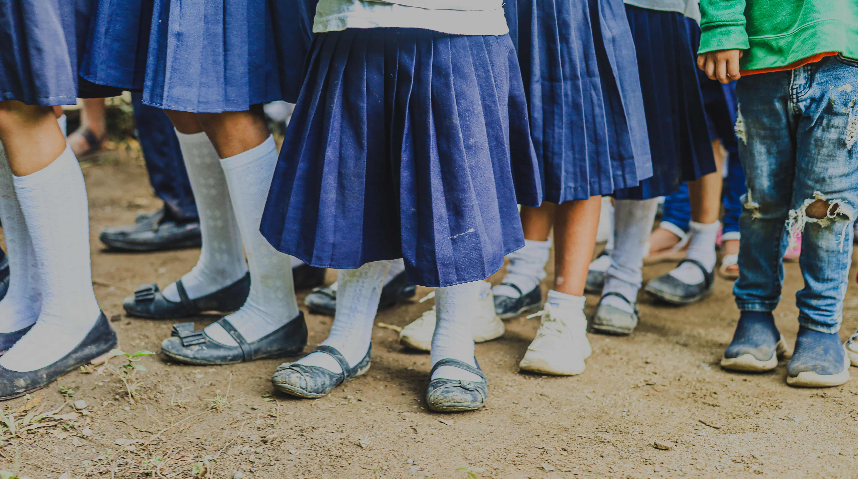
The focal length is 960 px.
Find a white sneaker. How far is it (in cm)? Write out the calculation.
Position in the image: (479, 326)
Endpoints: (399, 338), (496, 314)
Apparent size = √((496 - 399)² + (338 - 314)²) = 100 px
True size ≈ 17.4 cm
Depth = focal length · true size / apparent size = 960 · 17.4 / 100 = 167.0 cm
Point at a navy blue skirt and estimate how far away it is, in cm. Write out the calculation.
Position in the image: (405, 154)
Endpoints: (263, 234), (523, 90)
Apparent size = √((523 - 263)² + (234 - 90)²) = 297 px
True size ≈ 40.9 cm
Depth = focal length · true size / apparent size = 960 · 40.9 / 297 = 132.2 cm
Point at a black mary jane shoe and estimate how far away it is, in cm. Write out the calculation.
Position in the image: (233, 355)
Endpoints: (161, 348), (305, 339)
Apparent size = √((305 - 161)² + (348 - 339)²) = 144 px
True size ≈ 23.1 cm
Depth = focal length · true size / apparent size = 960 · 23.1 / 144 = 154.0 cm
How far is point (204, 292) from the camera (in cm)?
169.9
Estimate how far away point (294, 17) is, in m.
1.426
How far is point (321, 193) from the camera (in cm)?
131.5
